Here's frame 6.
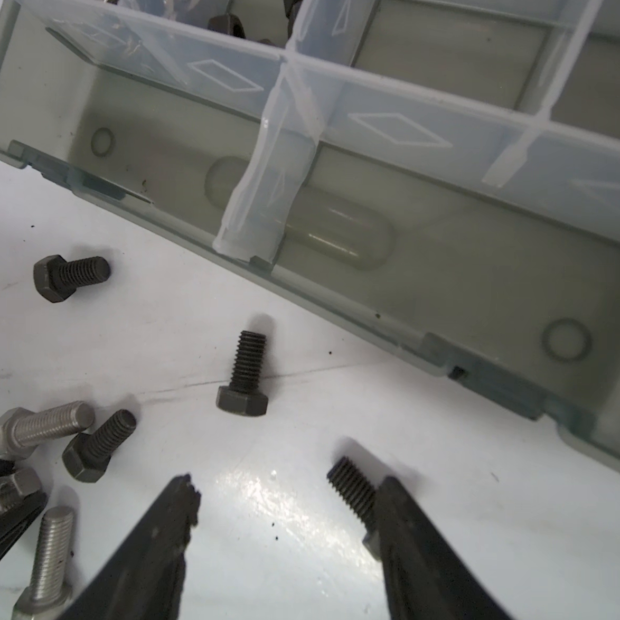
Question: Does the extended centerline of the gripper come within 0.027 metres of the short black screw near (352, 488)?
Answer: No.

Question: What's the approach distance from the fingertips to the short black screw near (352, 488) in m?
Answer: The short black screw near (352, 488): 0.033 metres.

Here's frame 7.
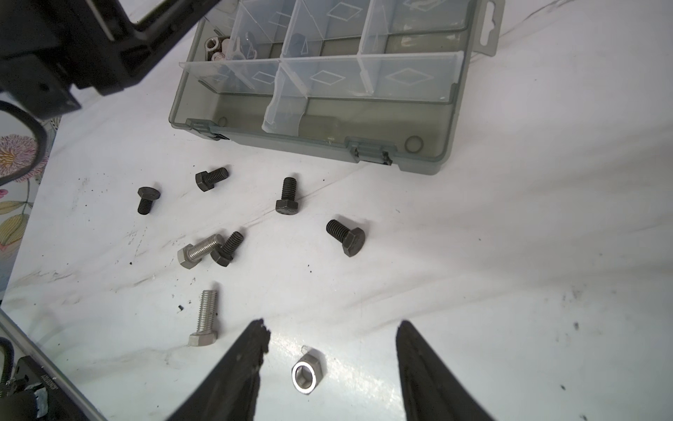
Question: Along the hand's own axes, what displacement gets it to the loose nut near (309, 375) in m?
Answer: Move 0.014 metres to the left, 0.138 metres down and 0.059 metres forward.

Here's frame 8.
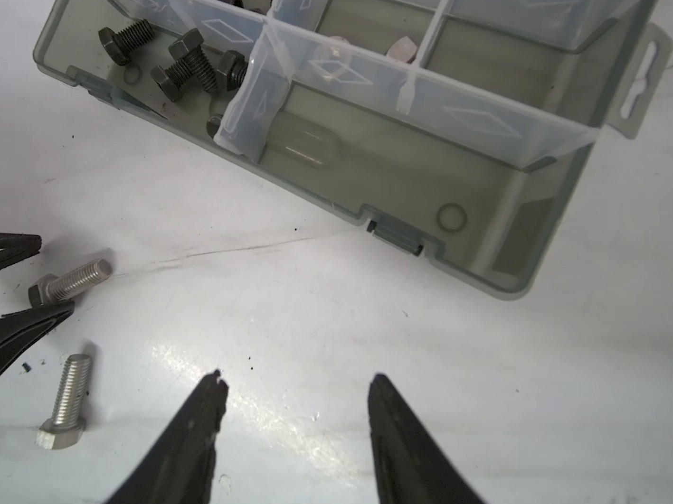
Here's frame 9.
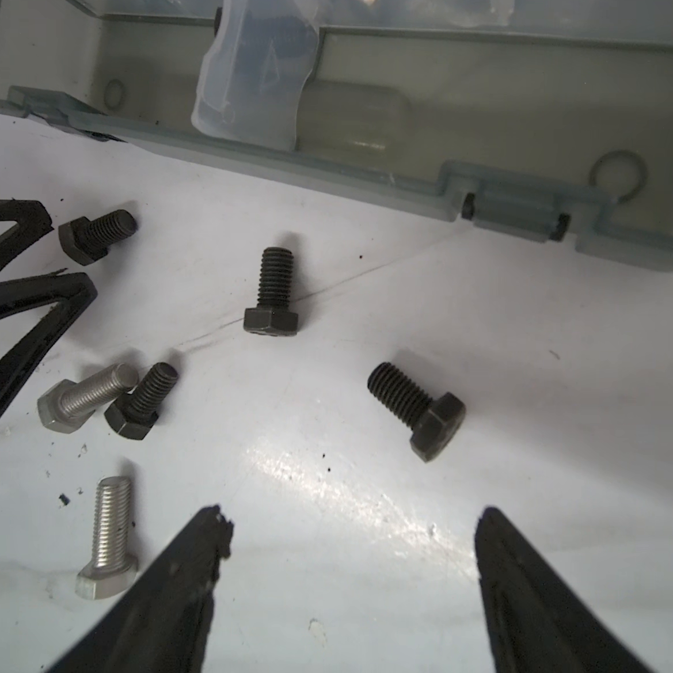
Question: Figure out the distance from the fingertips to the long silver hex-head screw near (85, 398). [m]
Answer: My estimate: 0.170 metres.

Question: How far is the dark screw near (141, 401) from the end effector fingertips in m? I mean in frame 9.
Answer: 0.134 metres.

